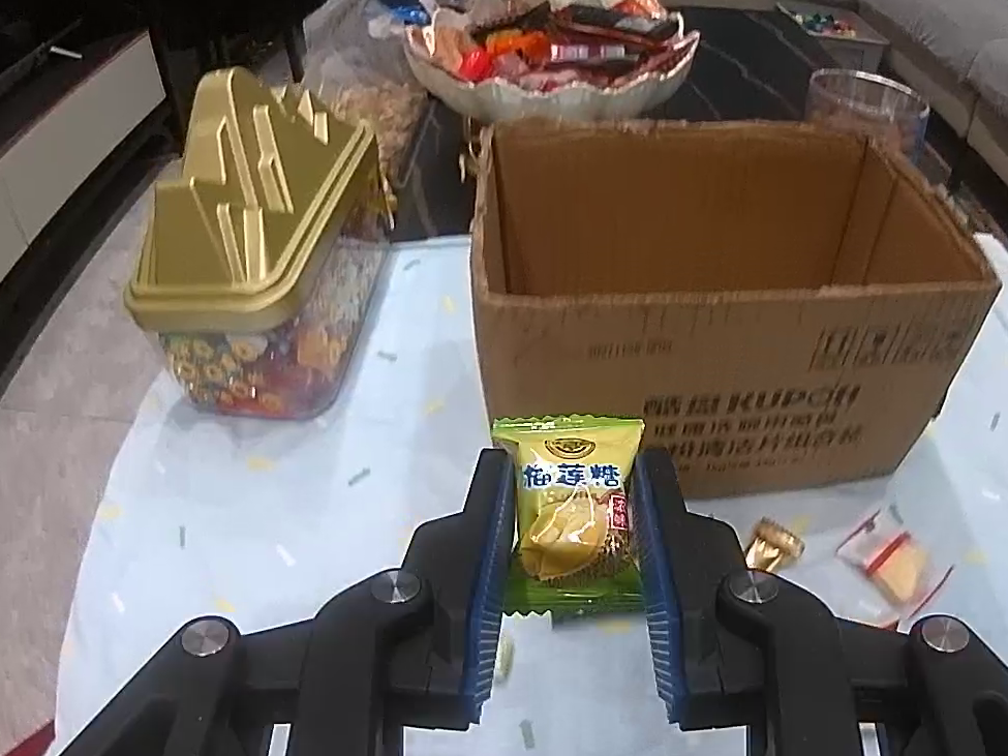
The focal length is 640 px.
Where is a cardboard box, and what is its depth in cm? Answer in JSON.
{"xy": [680, 319], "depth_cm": 23.3}
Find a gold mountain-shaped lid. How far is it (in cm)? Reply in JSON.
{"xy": [238, 235], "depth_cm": 31.1}
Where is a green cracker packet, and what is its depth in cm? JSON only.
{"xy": [577, 552], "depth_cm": 10.4}
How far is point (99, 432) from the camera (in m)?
0.838
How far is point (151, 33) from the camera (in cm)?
129.6
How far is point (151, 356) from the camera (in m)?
0.968
